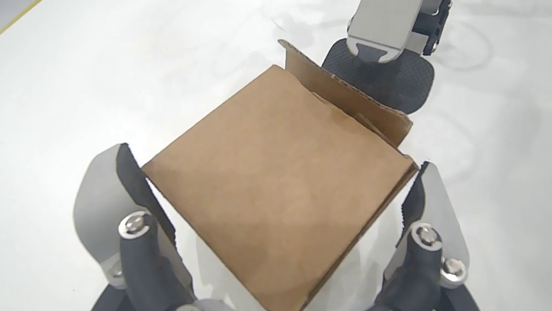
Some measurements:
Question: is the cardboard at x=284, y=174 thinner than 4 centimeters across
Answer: no

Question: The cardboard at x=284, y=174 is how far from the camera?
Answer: 10.5 centimeters

